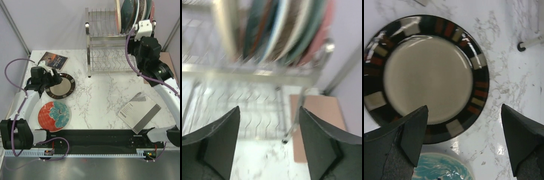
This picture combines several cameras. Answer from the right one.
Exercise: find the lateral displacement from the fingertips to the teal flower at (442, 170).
4.0 cm left.
